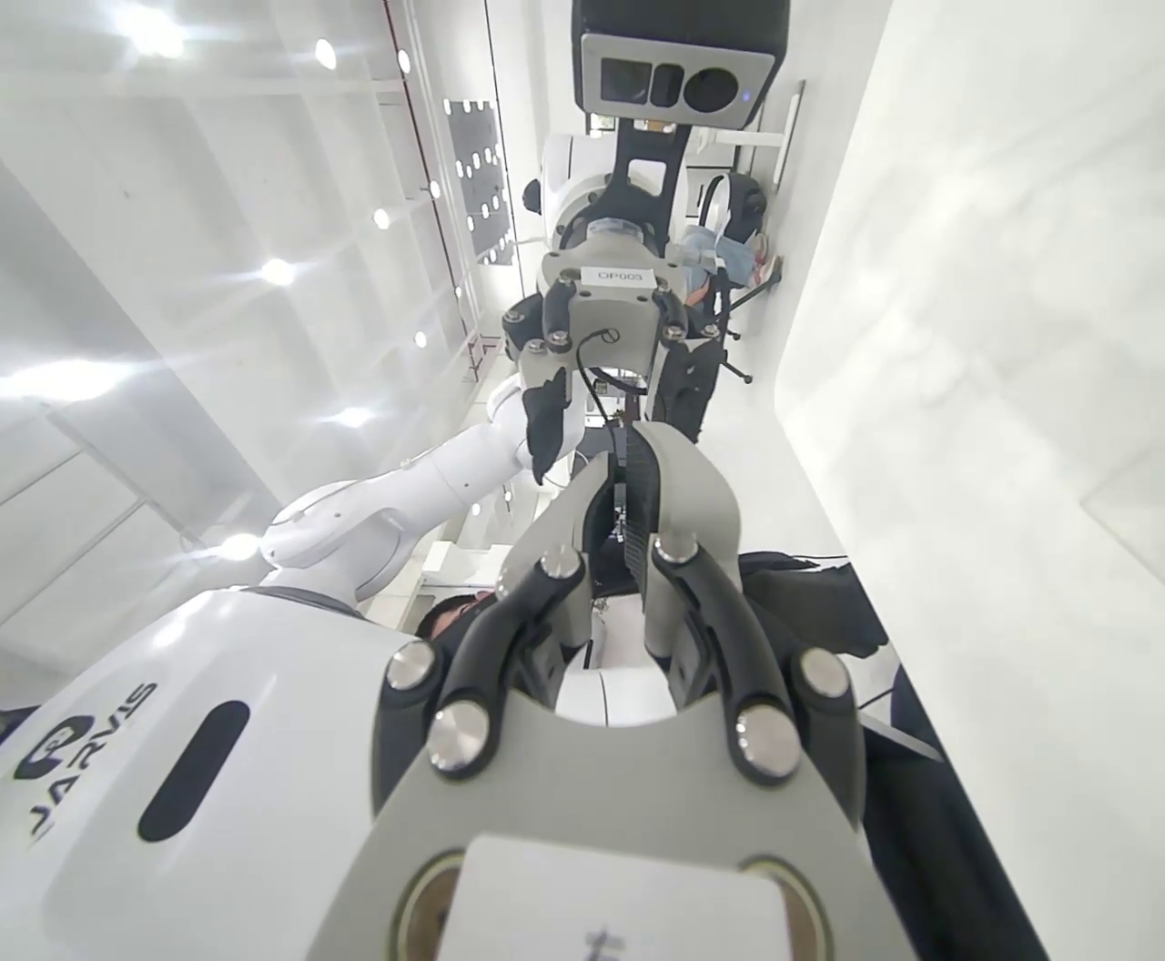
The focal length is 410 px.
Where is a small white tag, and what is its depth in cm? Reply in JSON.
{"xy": [528, 899], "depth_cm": 4.6}
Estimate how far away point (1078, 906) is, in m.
0.171
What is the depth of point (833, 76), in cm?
179.6
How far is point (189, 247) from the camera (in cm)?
314.9
